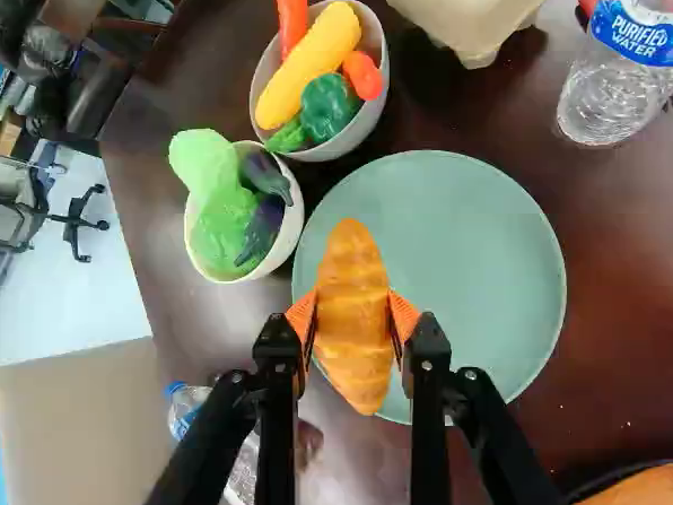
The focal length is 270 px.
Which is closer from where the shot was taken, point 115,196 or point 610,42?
point 610,42

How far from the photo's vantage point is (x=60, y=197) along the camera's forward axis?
2.857 meters

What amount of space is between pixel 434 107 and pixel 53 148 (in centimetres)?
432.9

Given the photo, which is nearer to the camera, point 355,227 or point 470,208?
point 355,227

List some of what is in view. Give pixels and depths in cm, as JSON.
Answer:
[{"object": "upright bottle", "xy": [612, 97], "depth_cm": 15.9}, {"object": "green plate", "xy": [465, 272], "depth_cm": 23.4}, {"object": "beige carton", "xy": [465, 18], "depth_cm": 21.6}, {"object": "croissant", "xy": [352, 318], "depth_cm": 16.9}]

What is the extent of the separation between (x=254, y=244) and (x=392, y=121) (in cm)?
19.9

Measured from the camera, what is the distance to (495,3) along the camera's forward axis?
202 mm

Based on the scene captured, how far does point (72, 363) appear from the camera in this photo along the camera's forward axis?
0.582 meters

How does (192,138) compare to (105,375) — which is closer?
(192,138)

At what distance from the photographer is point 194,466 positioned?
88 millimetres

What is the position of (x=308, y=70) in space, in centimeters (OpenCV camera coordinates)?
(-2.7, -18.3, 27.7)

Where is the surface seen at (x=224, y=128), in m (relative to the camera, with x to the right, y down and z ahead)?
(-0.178, -0.198, 0.445)

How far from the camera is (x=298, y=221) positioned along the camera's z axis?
300mm

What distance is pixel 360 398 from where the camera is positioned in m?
0.177

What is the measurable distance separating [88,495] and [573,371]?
0.754m

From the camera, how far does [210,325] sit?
0.393 m

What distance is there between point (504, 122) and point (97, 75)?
225.5 centimetres

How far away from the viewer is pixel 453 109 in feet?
0.871
